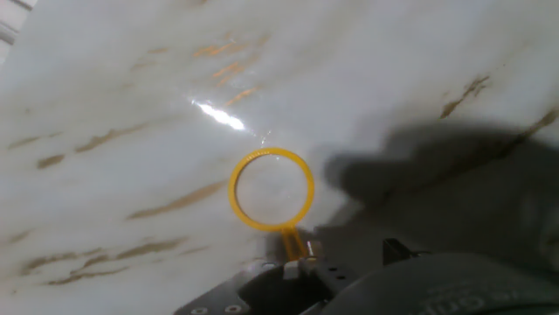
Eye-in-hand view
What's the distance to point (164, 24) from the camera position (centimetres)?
I'd say 26.9 centimetres.
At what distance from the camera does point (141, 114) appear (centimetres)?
About 27.2 centimetres from the camera.
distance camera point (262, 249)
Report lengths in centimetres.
Approximately 28.0 centimetres.
